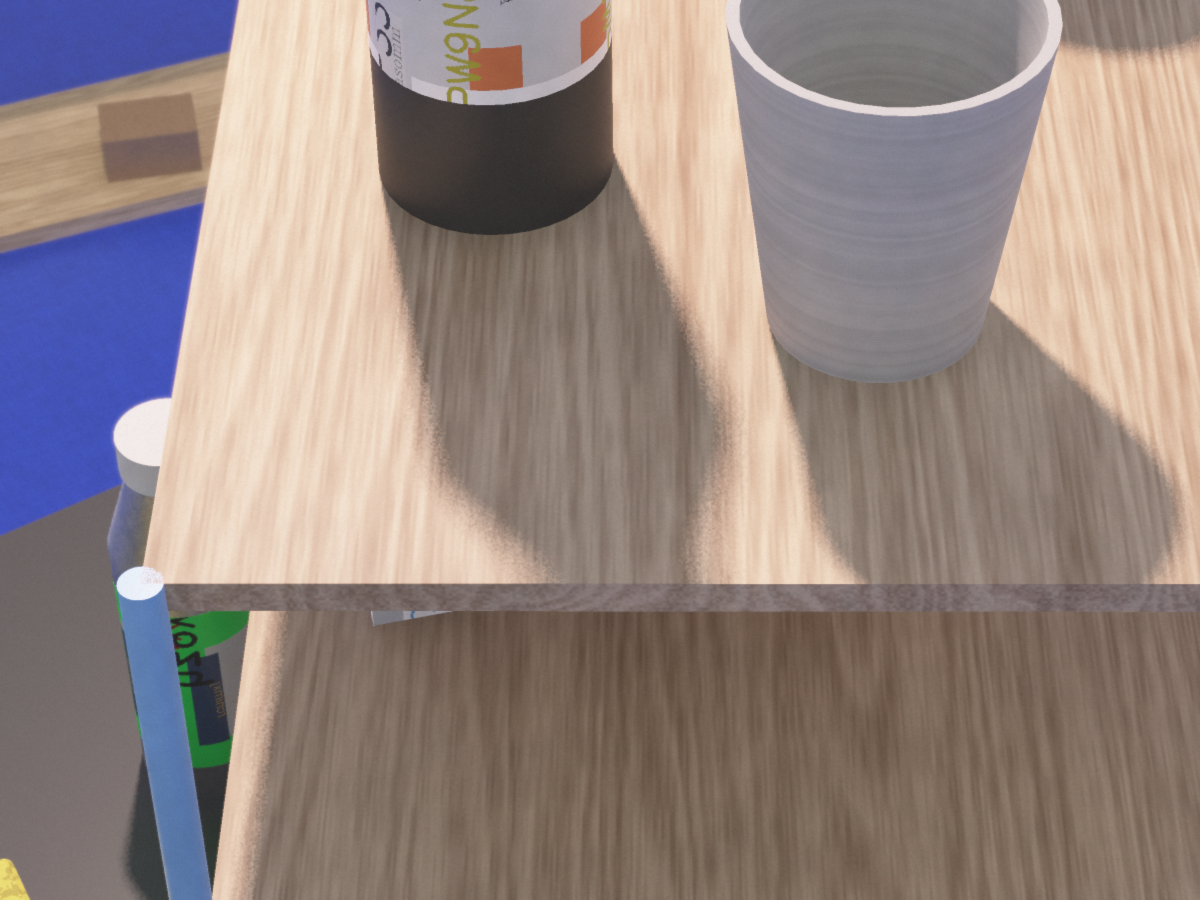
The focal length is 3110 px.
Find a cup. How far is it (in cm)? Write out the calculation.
Pixel: (885, 183)
Opposite edges: (749, 191), (1018, 191)
Size in pixels = 1018 - 749 = 269 px
Real size ≈ 6.1 cm
Distance = focal length · real size / size in pixels = 3110 · 6.1 / 269 = 70.5 cm
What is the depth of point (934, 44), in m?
0.729
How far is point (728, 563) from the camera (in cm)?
68.7
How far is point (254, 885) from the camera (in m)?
0.798
